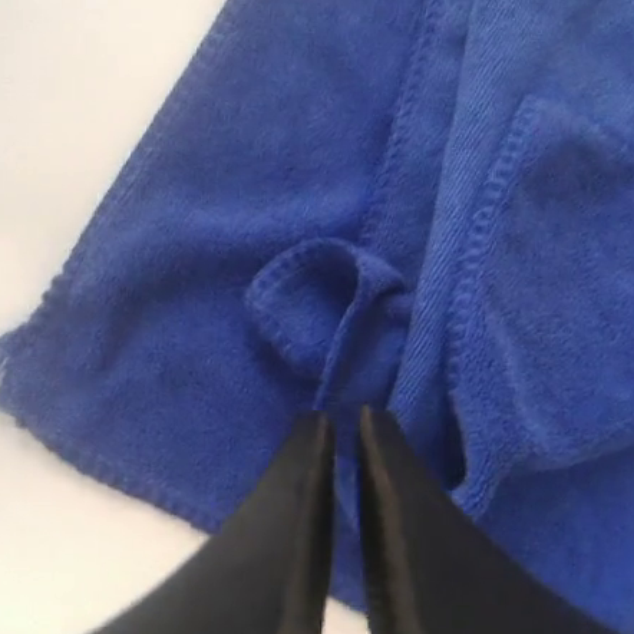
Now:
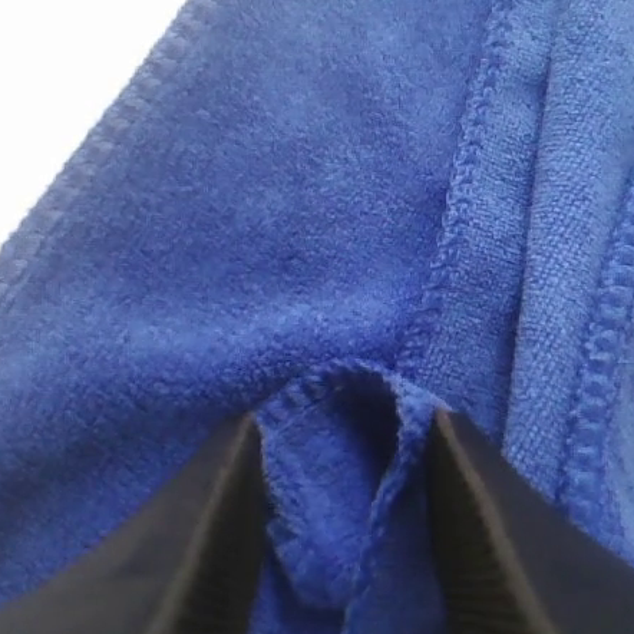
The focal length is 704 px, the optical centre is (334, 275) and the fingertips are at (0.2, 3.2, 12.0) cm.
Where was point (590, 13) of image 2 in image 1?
out of view
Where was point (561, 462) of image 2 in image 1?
[450, 289]
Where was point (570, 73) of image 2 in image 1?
[476, 33]
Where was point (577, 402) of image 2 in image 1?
[463, 252]
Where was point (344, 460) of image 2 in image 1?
[320, 299]
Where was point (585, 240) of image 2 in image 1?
[476, 148]
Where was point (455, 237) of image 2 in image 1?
[396, 152]
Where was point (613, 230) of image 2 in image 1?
[500, 140]
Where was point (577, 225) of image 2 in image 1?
[471, 139]
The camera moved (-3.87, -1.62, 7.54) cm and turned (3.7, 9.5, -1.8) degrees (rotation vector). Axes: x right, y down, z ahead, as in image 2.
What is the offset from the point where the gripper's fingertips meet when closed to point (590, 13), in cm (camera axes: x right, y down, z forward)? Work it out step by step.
Same point in image 1: out of view, so can't triangulate
Depth ≈ 15.2 cm
Right of the camera = (x - centre x) · depth / focal length = (590 - 334) · 15.2 / 704 = 5.5 cm
Down from the camera = (y - centre y) · depth / focal length = (13 - 275) · 15.2 / 704 = -5.7 cm
From the fingertips = (right, down, depth) - fingertips = (5.5, -5.7, 15.2) - (0.2, 3.2, 12.0) = (5.3, -8.9, 3.2) cm
Between the fingers? no
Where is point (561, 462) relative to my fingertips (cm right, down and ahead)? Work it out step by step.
Same point in image 1: (450, 289)
Lens distortion: small
Corrected for the turn = (450, 289) rotated by (-3.7, -9.5, 1.8) degrees = (331, 336)
Parallax in x = 331 - 561 = -230 px
Pixels from centre = 331 - 334 = -3 px
Depth = (focal length · move right - pixels from centre · move ahead) / parallax = (704 · (-3.87) - (-3) · 7.54) / (-230) = (-2724.48 - (-22.62)) / (-230) = -2701.86 / (-230) = 11.7 cm
Right of the camera = (x - centre x) · depth / focal length = (561 - 334) · 11.7 / 704 = 3.8 cm
Down from the camera = (y - centre y) · depth / focal length = (462 - 275) · 11.7 / 704 = 3.1 cm
From the fingertips = (right, down, depth) - fingertips = (3.8, 3.1, 11.7) - (0.2, 3.2, 12.0) = (3.6, -0.1, -0.3) cm
Between the fingers? maybe
